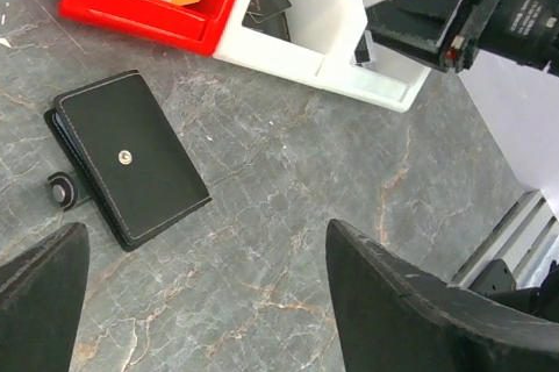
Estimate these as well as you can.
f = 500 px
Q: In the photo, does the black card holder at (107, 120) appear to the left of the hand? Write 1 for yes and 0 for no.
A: 1
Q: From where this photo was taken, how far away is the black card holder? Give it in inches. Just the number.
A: 12.7
